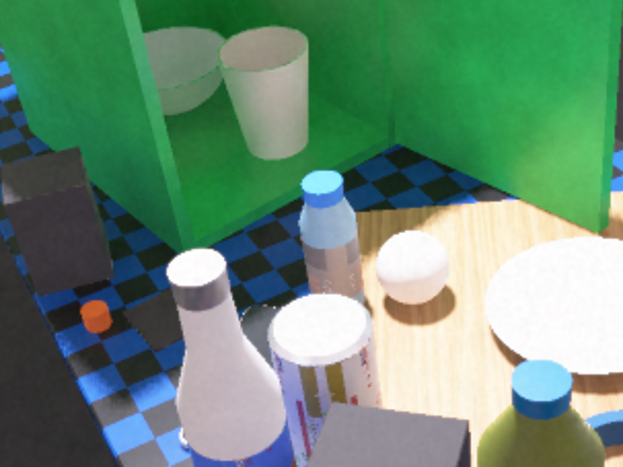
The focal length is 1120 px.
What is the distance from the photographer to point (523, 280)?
0.872 metres

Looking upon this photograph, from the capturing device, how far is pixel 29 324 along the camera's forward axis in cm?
216.1

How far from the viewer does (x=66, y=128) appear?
1069 mm

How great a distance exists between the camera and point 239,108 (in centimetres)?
102.3

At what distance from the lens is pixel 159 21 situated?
1215mm

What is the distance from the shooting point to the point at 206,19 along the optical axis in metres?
1.251

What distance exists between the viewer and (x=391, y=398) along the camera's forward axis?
804mm

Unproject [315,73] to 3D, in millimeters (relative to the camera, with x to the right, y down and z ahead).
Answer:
(4, -156, 1115)

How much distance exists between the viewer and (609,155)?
88.0 centimetres

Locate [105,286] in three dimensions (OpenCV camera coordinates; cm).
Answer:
(-17.5, 4.6, 95.1)

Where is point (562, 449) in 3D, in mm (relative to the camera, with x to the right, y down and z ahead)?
(126, 108, 556)

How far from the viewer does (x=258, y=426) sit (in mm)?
614
